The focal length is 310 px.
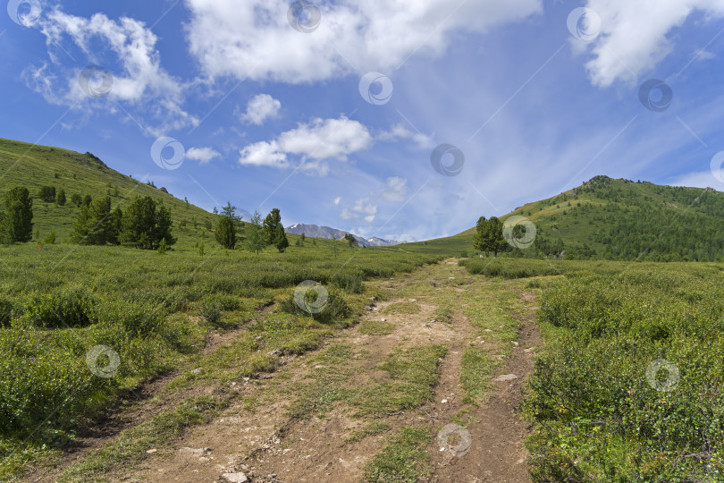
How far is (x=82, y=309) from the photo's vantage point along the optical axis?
1058cm

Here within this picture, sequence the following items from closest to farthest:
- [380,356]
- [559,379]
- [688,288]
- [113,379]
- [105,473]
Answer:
[105,473] → [559,379] → [113,379] → [380,356] → [688,288]

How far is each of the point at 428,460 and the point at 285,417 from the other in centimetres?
293

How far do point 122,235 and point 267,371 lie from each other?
58.5 meters

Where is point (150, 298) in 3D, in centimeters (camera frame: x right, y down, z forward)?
(-892, 240, 1294)

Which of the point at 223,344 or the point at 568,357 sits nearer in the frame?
the point at 568,357

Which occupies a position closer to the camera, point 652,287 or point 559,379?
point 559,379

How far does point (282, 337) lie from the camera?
425 inches

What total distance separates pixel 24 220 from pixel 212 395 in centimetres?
7031

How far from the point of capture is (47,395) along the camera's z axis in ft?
17.5

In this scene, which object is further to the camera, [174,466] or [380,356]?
[380,356]

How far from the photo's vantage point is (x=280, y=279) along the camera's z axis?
20.4 meters

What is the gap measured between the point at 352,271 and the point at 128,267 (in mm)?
15582

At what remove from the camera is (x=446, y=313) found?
15.0 meters

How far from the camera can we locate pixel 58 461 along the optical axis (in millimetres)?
4617

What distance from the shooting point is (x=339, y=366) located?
887 cm

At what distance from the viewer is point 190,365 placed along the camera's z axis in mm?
8516

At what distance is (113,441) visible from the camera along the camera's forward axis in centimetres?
521

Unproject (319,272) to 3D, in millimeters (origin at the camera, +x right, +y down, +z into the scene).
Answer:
(-3259, 2367, 23531)

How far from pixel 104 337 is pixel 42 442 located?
371 centimetres

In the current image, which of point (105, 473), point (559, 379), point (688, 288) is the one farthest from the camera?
point (688, 288)

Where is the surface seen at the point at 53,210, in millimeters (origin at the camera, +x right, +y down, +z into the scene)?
(-72965, -7286, 72438)

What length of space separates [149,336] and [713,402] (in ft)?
40.6
